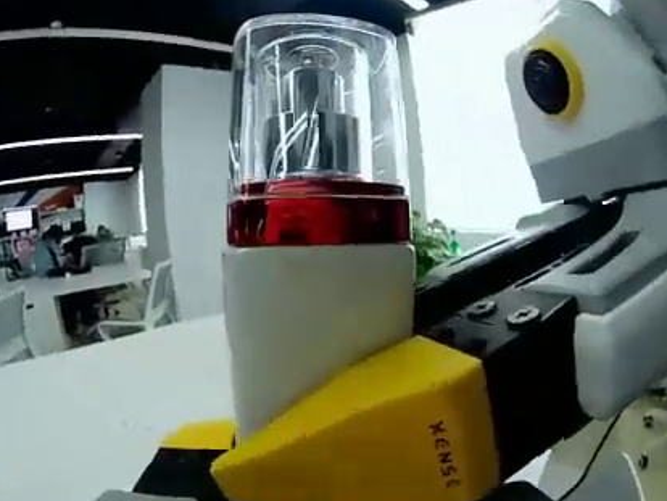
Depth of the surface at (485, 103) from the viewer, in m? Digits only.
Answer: 2.18
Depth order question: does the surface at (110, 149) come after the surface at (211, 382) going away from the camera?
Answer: yes
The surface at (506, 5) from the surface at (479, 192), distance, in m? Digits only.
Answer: 1.53
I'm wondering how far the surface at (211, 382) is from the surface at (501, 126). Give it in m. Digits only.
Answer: 2.39
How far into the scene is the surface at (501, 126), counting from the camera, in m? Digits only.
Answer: 2.13
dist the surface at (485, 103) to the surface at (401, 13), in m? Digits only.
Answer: 1.16
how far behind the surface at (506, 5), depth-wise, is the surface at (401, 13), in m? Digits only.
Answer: 0.61
